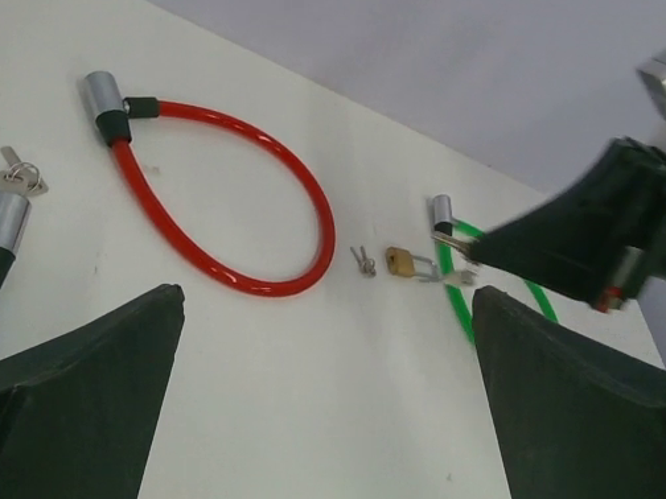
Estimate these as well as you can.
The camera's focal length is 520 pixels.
What's the spatial distance between the surface at [194, 189] and the padlock at [399, 262]? 8 inches
How distant is the surface at [471, 417] from the surface at [321, 320]? 7 inches
Which one's nearer, the padlock at [399, 262] or the surface at [323, 374]? the surface at [323, 374]
Tell me the distance from the viewpoint to the surface at [49, 170]. 14 inches
